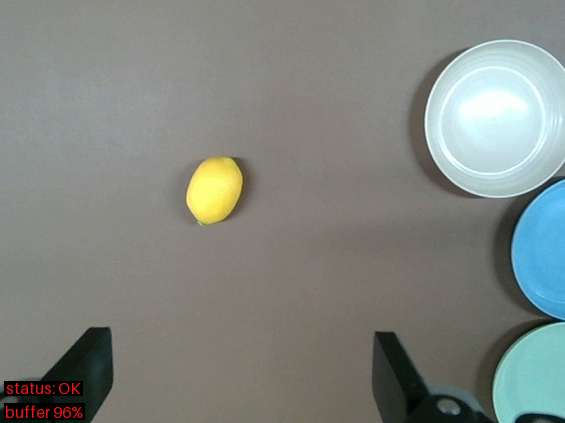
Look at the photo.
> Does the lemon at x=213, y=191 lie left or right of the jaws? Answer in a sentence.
That's left.
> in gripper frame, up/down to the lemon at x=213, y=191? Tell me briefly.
Approximately 2.3 cm up.
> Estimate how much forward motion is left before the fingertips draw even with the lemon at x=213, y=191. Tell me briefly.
Something like 36.8 cm.
